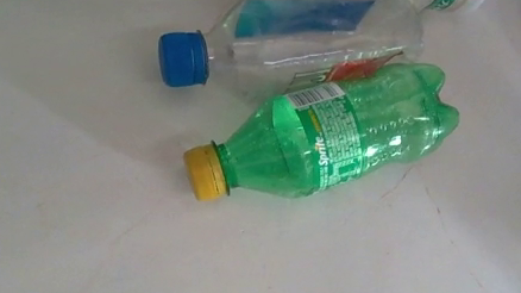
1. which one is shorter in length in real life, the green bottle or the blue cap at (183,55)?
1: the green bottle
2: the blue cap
2: the blue cap
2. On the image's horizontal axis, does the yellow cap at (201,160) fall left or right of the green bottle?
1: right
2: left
2: left
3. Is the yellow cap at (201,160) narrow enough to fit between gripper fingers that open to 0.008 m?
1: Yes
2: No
2: No
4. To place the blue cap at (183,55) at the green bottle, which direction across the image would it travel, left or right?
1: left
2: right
2: right
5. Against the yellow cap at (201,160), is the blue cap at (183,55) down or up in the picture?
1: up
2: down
1: up
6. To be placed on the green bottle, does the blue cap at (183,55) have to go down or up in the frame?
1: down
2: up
1: down
